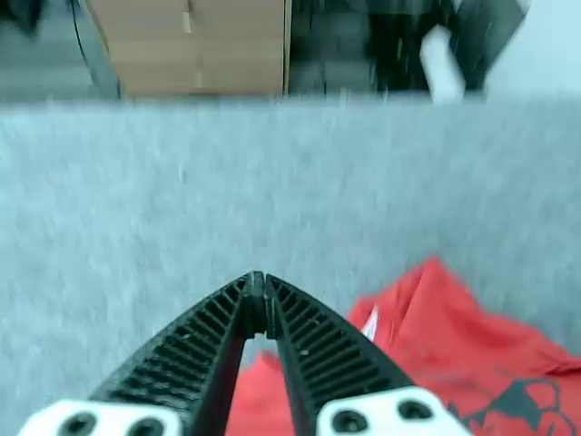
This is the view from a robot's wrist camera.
**Estimate the camera's range to pixel x=98, y=343. Measure in centimeters. Reply in plain English.**
Roughly 35.5 centimeters from the viewpoint.

**Along the viewing direction, how far away is pixel x=173, y=301, in centimeters? Reply in plain English.**
Somewhere near 36.3 centimeters.

**Work out which of pixel x=460, y=404 and pixel x=396, y=113 is closer to the camera. Reply in plain English.**
Pixel x=460, y=404 is nearer the lens.

**From pixel x=460, y=404, how far is the red shirt near x=472, y=355, in centimeters? Reply in plain English.**
Approximately 4.3 centimeters.

**Can you tell how far the red shirt near x=472, y=355 is from the camera, in centimeters? Reply in plain English.**
I'd estimate 32.2 centimeters.

**Let me know the depth of pixel x=546, y=352. Measure in centimeters. Reply in plain English.**
The depth is 31.2 centimeters.

**Does the camera see pixel x=232, y=176 at a greater distance than pixel x=218, y=375? Yes or no?**
Yes

